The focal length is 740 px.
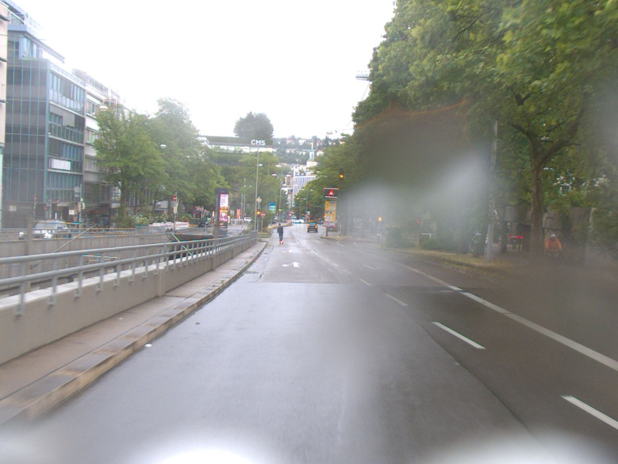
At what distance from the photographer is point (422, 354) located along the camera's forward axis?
9.38 m

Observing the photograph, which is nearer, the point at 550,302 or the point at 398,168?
the point at 550,302

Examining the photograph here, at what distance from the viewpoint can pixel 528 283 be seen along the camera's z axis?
21727 mm

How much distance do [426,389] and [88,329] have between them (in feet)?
16.6

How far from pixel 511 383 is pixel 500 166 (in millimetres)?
29545

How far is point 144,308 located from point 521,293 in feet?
36.6

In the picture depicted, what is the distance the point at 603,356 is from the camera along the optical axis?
9.56m

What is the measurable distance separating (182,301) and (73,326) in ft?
16.6

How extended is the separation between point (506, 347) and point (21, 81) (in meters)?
70.0

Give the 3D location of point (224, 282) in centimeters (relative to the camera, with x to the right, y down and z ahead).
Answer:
(-222, 125, 1961)

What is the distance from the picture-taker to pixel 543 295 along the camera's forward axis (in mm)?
18941

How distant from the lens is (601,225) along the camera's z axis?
18.6 meters

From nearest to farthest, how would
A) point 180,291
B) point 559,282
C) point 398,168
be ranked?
point 180,291
point 559,282
point 398,168

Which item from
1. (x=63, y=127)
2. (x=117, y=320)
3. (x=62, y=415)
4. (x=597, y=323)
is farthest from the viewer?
(x=63, y=127)

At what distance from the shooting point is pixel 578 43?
38.2 ft

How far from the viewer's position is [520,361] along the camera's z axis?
8945 mm

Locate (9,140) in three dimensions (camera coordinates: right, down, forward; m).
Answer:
(-28.48, -8.27, 71.62)

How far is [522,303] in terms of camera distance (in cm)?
1694

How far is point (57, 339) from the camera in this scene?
888 centimetres

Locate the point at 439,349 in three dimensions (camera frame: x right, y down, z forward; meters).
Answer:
(1.77, 1.52, 10.02)

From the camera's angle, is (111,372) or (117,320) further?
(117,320)

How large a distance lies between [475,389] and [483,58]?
1050 centimetres

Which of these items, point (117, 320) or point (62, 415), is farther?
point (117, 320)
